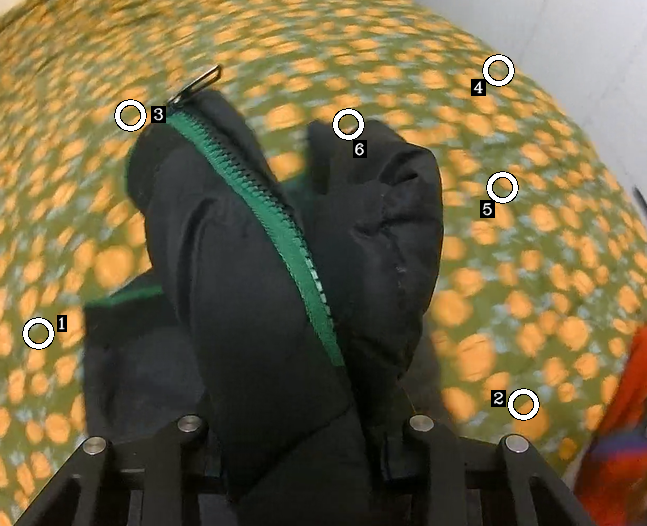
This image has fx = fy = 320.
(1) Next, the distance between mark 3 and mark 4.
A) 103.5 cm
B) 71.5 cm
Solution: B)
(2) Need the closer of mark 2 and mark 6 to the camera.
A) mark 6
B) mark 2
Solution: B)
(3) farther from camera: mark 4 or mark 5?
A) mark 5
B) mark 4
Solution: B)
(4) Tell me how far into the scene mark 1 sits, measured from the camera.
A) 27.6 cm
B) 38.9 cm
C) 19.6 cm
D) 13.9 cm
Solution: A)
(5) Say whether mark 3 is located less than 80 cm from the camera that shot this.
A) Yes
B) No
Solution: A)
